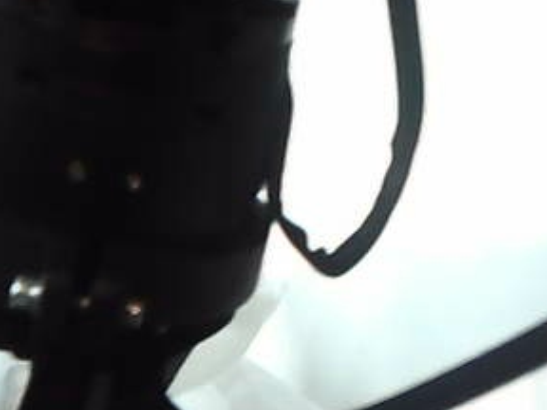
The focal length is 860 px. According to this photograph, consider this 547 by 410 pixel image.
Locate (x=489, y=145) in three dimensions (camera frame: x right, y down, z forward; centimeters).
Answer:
(9.3, -2.6, 37.7)

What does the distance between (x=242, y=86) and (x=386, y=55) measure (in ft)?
0.976

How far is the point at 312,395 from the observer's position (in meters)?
0.327

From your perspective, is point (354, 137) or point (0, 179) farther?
point (354, 137)

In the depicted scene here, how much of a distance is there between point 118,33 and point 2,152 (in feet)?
0.096

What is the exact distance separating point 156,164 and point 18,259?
0.095 feet

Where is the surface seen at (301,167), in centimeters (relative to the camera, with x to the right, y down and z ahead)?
(1.3, -1.7, 39.6)

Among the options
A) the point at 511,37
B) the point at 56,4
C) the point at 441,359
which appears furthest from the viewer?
the point at 511,37

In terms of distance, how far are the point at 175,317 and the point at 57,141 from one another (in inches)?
1.45

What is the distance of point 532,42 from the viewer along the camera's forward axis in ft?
1.333

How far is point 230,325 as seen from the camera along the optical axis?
1.165 feet

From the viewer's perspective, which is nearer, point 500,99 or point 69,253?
point 69,253

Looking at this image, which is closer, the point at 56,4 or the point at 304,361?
the point at 56,4

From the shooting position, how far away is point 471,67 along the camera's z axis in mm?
407

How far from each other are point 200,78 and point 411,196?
0.806ft

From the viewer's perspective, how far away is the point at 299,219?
378mm

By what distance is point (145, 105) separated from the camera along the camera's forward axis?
5.33 inches

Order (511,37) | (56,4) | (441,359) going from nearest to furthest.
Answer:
1. (56,4)
2. (441,359)
3. (511,37)

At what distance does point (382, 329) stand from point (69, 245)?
212 millimetres

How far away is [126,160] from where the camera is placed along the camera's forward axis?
0.139 m

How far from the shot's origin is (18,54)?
0.439 feet

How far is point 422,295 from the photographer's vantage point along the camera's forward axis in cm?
34.1

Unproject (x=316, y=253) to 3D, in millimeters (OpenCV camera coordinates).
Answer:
(17, 19, 344)
